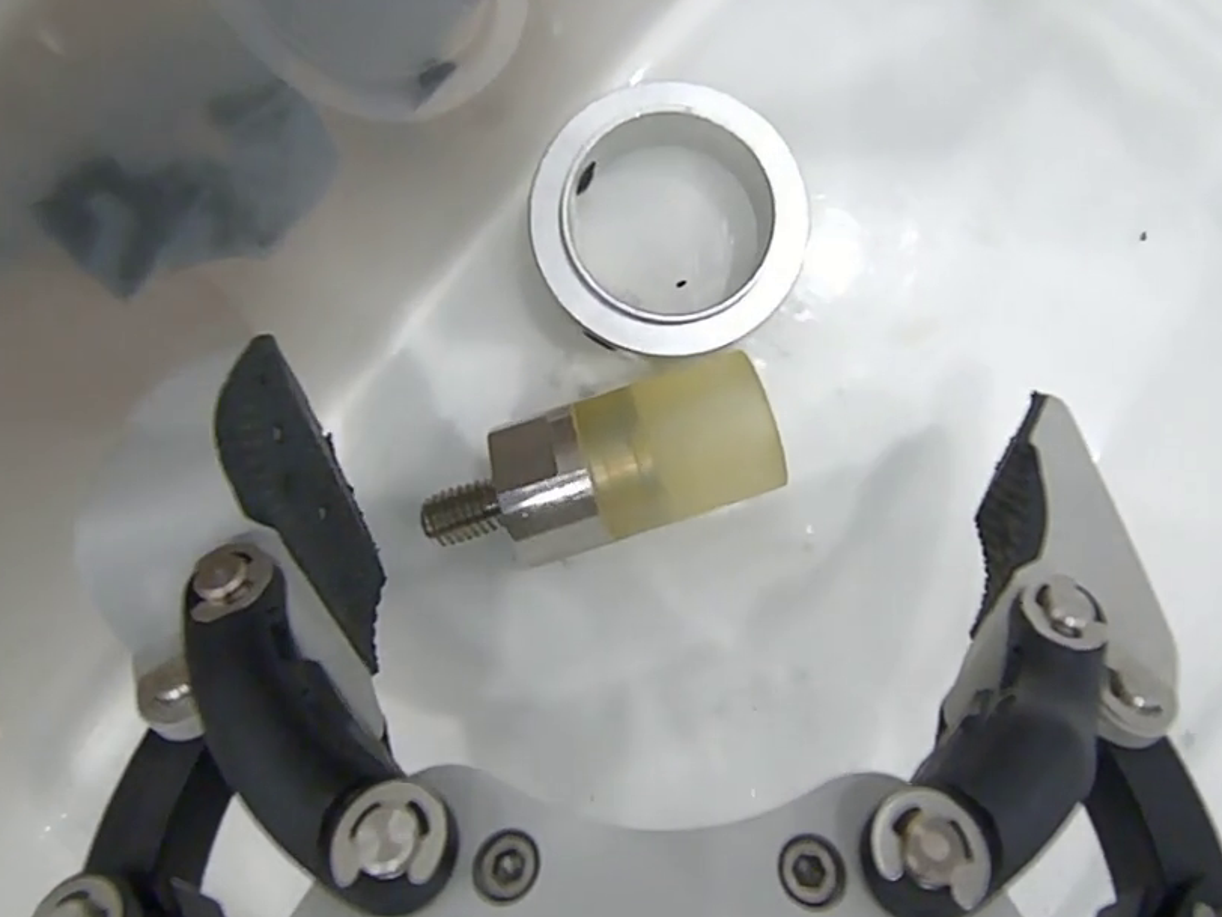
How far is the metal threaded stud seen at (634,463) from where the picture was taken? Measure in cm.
I'd say 11.5 centimetres.
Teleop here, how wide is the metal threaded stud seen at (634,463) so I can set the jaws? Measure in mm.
Probably around 24 millimetres.
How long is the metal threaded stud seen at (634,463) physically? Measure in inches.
Maybe 2.7 inches.
